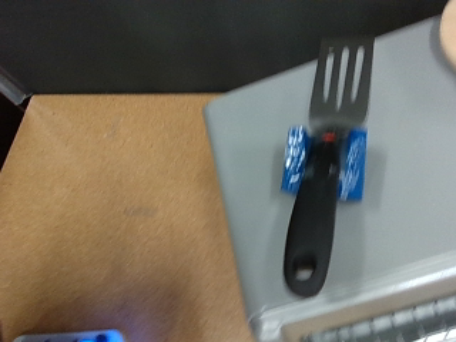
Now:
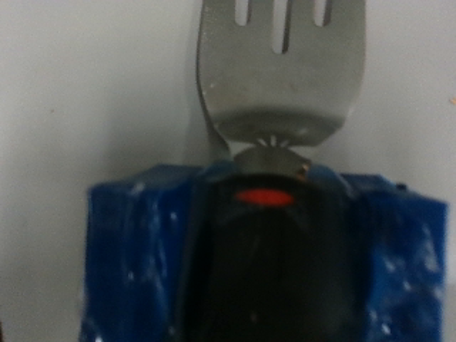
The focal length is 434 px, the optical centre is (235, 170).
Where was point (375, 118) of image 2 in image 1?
[370, 132]
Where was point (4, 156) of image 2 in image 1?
[242, 143]
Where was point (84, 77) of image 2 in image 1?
[269, 119]
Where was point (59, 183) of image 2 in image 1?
[260, 151]
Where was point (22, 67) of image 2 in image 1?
[247, 116]
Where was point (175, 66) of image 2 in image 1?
[301, 115]
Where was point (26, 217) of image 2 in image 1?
[249, 161]
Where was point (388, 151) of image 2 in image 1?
[374, 142]
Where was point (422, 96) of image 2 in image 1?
[387, 125]
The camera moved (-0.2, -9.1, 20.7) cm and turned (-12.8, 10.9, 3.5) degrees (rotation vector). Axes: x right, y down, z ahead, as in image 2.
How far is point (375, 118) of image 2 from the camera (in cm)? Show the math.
In image 1: (370, 132)
Lens distortion: small
With the camera's turn undone = (370, 132) rotated by (12.8, -10.9, -3.5) degrees = (282, 28)
Disparity in x = 282 − 375 = -93 px
Pixels from centre = 282 − 235 = 47 px
Depth = (focal length × move right − pixels from centre × move ahead) / disparity = (434 × (-0.2) − 47 × 20.7) / (-93) = (-86.8 − 972.9) / (-93) = -1059.7 / (-93) = 11.4 cm
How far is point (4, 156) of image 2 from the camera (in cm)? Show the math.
In image 1: (242, 143)
Lens distortion: small
With the camera's turn undone = (242, 143) rotated by (12.8, -10.9, -3.5) degrees = (152, 43)
Disparity in x = 152 − 4 = 148 px
Pixels from centre = 152 − 235 = -83 px
Depth = (focal length × move right − pixels from centre × move ahead) / disparity = (434 × (-0.2) − (-83) × 20.7) / 148 = (-86.8 − (-1718.1)) / 148 = 1631.3 / 148 = 11.0 cm
